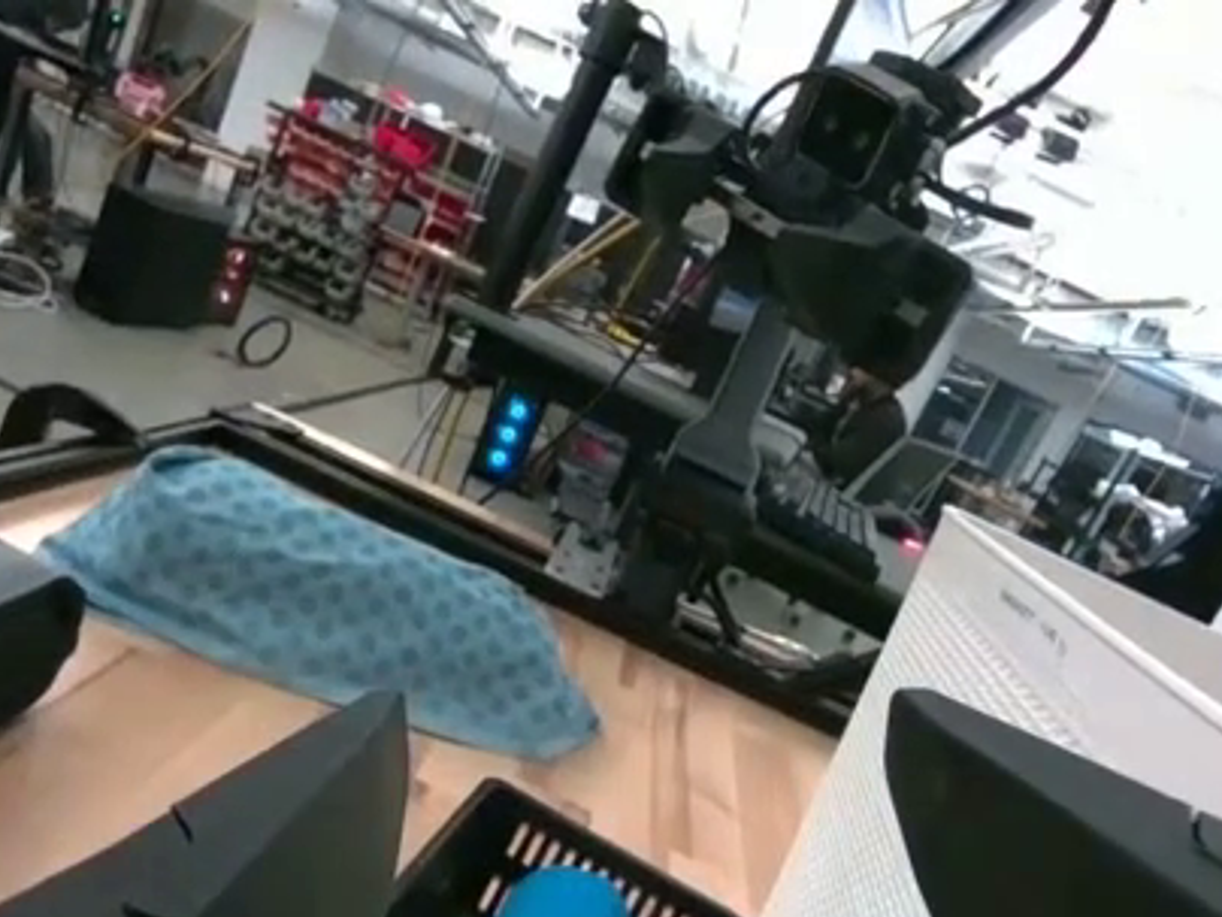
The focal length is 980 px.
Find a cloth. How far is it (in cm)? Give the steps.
Position in the image: (228, 561)
Edge pixels: (101, 505), (596, 725)
Span in the image = √((596 − 101)² + (725 − 505)²) = 542 px
Actual span ≈ 29.0 cm
Depth = focal length × actual span ÷ span in the image = 980 × 29.0 ÷ 542 = 52.4 cm
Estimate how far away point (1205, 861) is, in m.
0.067
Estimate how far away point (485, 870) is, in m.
0.371
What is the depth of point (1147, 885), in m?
0.066
